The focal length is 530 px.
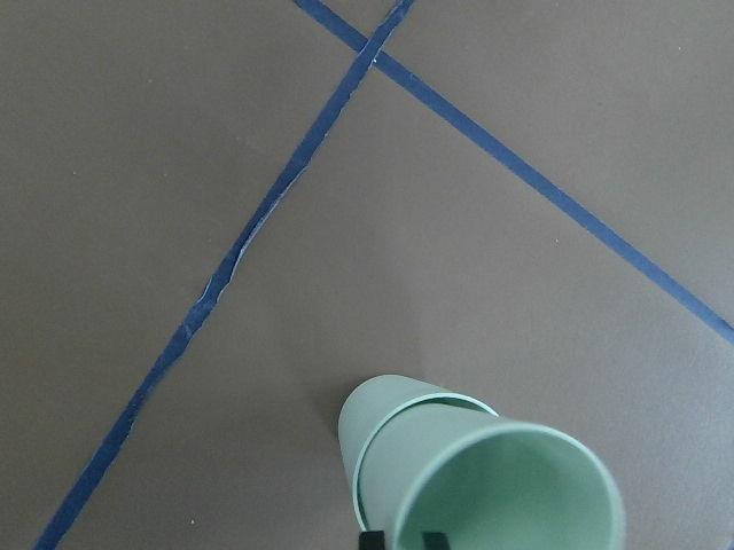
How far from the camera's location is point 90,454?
0.874 ft

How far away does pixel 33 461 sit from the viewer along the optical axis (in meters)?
0.260

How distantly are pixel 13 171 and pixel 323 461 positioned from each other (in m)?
0.214

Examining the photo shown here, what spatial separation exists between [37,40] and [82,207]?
81 mm

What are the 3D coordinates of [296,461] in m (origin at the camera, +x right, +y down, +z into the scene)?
(-0.039, 0.100, 0.292)

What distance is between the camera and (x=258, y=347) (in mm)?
284

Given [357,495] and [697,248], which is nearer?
[357,495]

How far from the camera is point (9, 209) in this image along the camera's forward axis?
0.252 meters

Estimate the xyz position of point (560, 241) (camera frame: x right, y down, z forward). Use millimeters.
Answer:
(118, -23, 326)

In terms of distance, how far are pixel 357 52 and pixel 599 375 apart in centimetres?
24.4

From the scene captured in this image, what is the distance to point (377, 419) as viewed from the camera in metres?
0.234

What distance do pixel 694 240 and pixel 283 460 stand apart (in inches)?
11.63

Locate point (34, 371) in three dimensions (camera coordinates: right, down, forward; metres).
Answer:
(-0.161, 0.046, 0.258)

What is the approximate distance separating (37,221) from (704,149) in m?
0.396

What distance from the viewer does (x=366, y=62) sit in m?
0.291

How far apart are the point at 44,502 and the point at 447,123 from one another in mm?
290

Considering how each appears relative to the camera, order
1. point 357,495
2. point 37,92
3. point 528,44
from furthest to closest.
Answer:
point 528,44, point 37,92, point 357,495

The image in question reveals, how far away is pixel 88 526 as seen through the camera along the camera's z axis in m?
0.267

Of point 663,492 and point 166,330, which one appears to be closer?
point 166,330

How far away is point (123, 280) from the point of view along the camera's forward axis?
0.874 ft

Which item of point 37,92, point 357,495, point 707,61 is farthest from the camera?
point 707,61

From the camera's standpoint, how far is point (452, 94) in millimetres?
305

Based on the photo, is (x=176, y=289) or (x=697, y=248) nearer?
(x=176, y=289)
